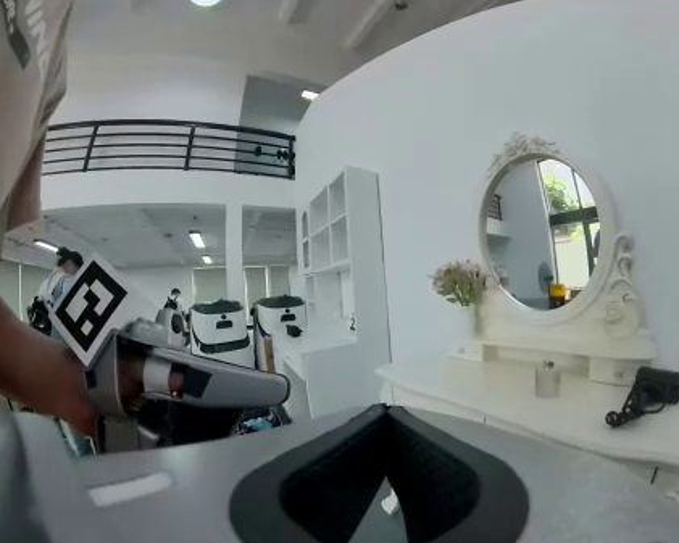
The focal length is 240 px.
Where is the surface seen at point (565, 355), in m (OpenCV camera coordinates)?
(0.691, 0.255, 0.531)

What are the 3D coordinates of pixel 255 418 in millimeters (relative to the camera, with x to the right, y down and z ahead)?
(-705, 1141, 1749)

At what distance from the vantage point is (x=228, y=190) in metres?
3.236

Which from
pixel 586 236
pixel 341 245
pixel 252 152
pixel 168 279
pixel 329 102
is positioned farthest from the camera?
pixel 168 279

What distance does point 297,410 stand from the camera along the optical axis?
172.1 cm

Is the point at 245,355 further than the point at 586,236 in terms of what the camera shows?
Yes

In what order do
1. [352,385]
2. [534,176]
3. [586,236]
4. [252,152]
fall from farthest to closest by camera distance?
[252,152] > [352,385] > [534,176] > [586,236]

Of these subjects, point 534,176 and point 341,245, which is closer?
point 534,176

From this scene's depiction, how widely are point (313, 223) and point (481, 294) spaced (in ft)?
5.008

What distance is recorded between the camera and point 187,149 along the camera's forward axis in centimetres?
314.9

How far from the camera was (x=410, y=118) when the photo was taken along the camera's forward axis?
4.297ft

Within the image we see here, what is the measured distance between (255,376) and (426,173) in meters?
1.316

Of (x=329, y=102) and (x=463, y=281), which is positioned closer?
(x=463, y=281)

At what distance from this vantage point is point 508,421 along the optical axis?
394 mm

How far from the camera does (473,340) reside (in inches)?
31.76

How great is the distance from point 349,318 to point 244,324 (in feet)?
3.943

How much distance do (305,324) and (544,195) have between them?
2.503m

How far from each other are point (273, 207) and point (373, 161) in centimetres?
212.5

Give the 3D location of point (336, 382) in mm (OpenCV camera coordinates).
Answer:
(-34, 655, 1369)

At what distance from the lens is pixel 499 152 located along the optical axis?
30.18 inches

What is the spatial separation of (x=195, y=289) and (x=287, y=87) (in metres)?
4.383

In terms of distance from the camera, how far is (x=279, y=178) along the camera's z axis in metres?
3.534

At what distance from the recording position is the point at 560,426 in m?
0.305
